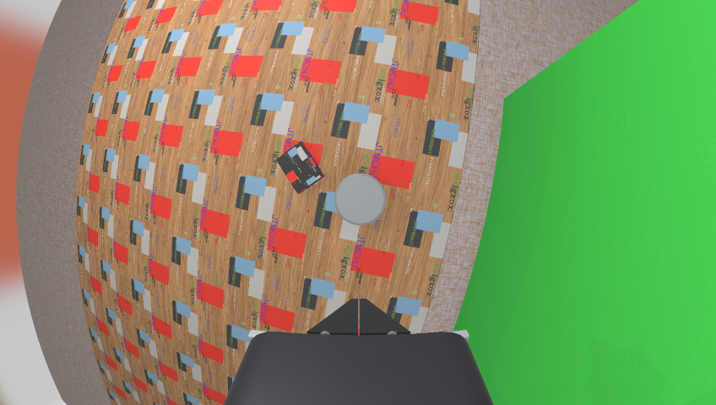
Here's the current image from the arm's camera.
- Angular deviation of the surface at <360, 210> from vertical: 90 deg
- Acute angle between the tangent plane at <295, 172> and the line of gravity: 90 deg
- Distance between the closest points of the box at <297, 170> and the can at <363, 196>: 3.3 cm
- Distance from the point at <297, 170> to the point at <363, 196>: 12.7 cm
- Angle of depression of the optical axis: 83 deg
